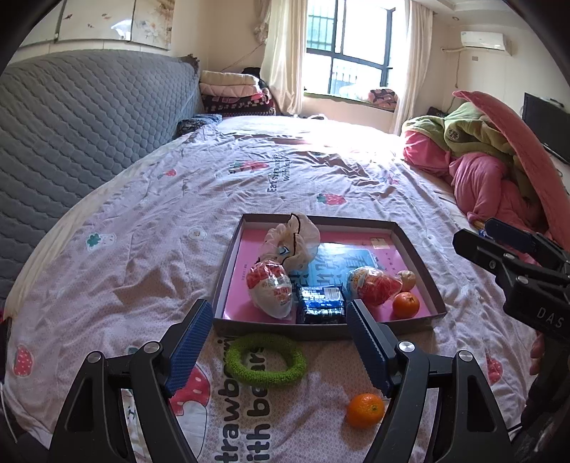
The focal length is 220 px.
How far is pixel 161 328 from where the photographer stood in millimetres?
232

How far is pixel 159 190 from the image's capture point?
1.626 feet

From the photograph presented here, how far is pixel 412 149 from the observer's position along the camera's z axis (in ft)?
2.668

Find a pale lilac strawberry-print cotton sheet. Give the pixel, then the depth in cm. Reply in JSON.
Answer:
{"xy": [149, 221], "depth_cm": 39.3}

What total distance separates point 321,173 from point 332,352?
0.517 meters

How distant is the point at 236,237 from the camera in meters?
0.353

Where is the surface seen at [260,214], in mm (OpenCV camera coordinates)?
(-38, -54, 400)

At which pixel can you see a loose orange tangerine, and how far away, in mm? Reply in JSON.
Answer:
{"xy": [365, 410], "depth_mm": 155}

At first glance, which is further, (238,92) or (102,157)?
(238,92)

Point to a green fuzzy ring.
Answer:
[265,360]

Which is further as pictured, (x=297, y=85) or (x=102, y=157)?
(x=297, y=85)

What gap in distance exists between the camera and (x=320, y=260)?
0.345 meters

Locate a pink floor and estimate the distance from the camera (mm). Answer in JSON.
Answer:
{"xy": [389, 256], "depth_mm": 355}

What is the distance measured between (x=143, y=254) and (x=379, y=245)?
417mm

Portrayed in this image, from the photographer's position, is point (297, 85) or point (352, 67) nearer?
point (297, 85)

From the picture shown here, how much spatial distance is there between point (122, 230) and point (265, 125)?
1.158 metres

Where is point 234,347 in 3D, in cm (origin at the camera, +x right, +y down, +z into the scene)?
(-5.0, 10.8, 21.0)

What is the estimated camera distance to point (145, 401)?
1.76 inches

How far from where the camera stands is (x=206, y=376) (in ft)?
0.624

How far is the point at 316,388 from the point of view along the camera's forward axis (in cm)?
19.0

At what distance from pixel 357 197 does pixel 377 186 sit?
0.117 meters
